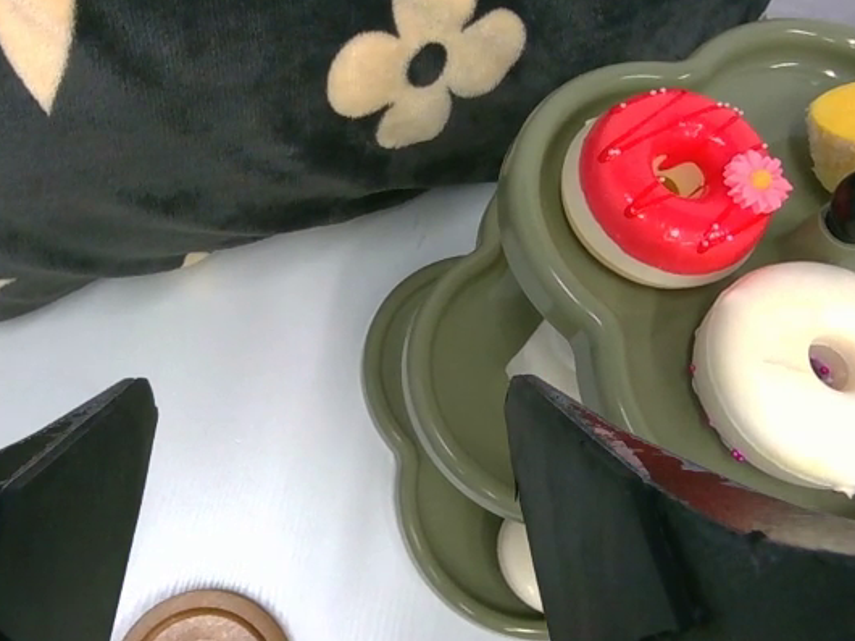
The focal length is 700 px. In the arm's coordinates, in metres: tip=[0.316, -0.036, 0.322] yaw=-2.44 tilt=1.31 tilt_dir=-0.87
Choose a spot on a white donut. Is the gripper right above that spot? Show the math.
White donut: pixel (838, 435)
Where the gripper would land: (328, 543)
Error right in the picture ≈ 0.141 m
Error up in the picture ≈ 0.000 m
Picture right, in the arm's axes = (cos(yaw), sin(yaw)) = (cos(-2.44), sin(-2.44)) = (-0.764, -0.645)
Picture up, in the arm's axes = (-sin(yaw), cos(yaw)) = (0.645, -0.764)
Move = error right * picture right + error up * picture up = 0.141 * (-0.764, -0.645) + 0.000 * (0.645, -0.764) = (-0.108, -0.091) m
Target = tip + move = (0.316, -0.036) + (-0.108, -0.091) = (0.208, -0.127) m
Length of the move = sqrt((-0.108)^2 + (-0.091)^2) = 0.141 m
Lined up (within 0.02 m)? 0.141 >= 0.02, so no
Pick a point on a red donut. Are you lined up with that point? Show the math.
Red donut: pixel (671, 236)
Where the gripper would land: (328, 543)
Error right in the picture ≈ 0.106 m
Error up in the picture ≈ 0.061 m
Picture right, in the arm's axes = (cos(yaw), sin(yaw)) = (cos(-2.44), sin(-2.44)) = (-0.764, -0.645)
Picture up, in the arm's axes = (-sin(yaw), cos(yaw)) = (0.645, -0.764)
Move = error right * picture right + error up * picture up = 0.106 * (-0.764, -0.645) + 0.061 * (0.645, -0.764) = (-0.042, -0.115) m
Target = tip + move = (0.316, -0.036) + (-0.042, -0.115) = (0.274, -0.151) m
Length of the move = sqrt((-0.042)^2 + (-0.115)^2) = 0.122 m
Lined up (within 0.02 m)? 0.122 >= 0.02, so no
